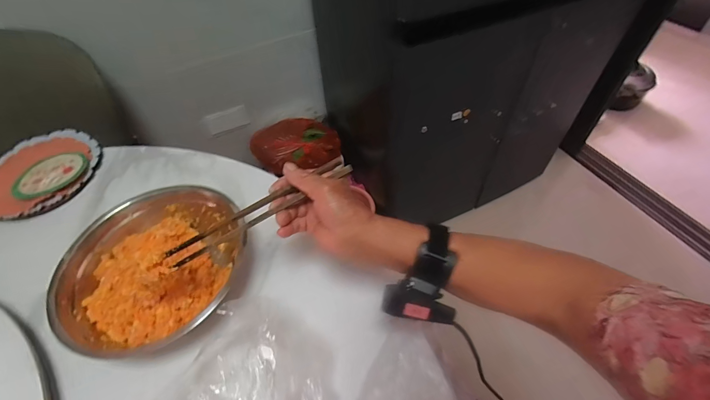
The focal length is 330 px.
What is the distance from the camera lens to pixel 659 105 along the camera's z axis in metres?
1.684

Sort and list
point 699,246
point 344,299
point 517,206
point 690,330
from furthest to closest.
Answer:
1. point 517,206
2. point 699,246
3. point 344,299
4. point 690,330

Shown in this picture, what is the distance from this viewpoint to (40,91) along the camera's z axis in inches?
38.64

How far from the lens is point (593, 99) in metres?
1.318

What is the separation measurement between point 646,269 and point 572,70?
0.930 m

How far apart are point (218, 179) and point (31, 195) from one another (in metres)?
0.309

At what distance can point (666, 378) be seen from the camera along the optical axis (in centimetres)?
18.9

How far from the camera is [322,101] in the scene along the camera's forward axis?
1475mm

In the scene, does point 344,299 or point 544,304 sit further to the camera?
point 344,299

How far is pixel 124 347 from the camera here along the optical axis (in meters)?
0.390

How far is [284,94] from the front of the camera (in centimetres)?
147.5

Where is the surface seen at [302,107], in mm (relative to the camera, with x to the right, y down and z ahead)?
(-238, -418, 1499)

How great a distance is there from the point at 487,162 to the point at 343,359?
104.7 centimetres

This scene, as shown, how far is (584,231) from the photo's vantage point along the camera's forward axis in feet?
5.144

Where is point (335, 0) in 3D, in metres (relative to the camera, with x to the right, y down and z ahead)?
(-0.072, -0.718, 1.195)

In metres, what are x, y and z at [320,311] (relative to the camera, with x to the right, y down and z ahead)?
(-0.046, 0.147, 0.436)

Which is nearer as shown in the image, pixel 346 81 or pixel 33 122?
pixel 33 122

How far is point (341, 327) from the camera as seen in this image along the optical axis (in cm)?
41.7

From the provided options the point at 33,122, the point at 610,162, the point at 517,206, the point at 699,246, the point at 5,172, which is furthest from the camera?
the point at 517,206

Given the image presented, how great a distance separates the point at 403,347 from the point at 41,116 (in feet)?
4.059

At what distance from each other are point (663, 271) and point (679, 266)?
0.072 meters

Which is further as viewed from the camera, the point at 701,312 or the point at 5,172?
the point at 5,172

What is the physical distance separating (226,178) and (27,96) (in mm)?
860
